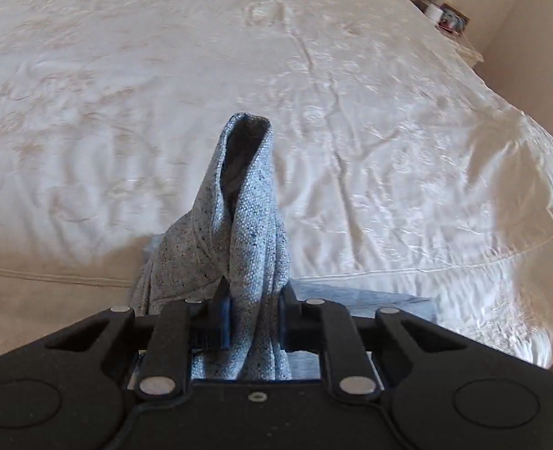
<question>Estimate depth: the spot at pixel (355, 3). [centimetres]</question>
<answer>Close to 111.5 cm.</answer>
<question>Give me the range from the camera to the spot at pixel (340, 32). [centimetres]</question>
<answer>That's 91.0 cm.</answer>
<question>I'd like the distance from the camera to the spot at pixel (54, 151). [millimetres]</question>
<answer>I'd estimate 377 mm.</answer>
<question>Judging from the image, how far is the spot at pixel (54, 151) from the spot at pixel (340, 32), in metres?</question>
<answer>That's roughly 0.878 m.</answer>
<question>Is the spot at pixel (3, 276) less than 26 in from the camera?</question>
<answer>yes</answer>
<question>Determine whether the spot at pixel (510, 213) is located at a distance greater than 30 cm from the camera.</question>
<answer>yes</answer>
